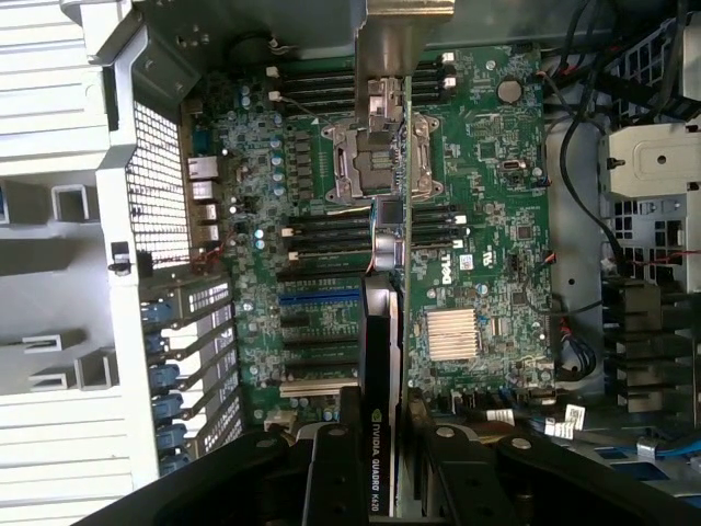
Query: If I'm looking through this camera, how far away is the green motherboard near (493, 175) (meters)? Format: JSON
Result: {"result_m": 0.377}
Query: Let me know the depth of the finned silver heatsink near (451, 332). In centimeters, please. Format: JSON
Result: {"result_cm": 38.4}
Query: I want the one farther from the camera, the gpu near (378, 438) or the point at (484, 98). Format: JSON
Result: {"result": "point at (484, 98)"}
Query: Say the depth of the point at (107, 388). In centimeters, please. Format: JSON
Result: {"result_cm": 38.0}
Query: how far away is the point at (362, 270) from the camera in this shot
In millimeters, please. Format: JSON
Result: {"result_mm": 379}
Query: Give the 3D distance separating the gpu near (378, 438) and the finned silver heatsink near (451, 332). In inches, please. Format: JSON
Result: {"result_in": 9.9}
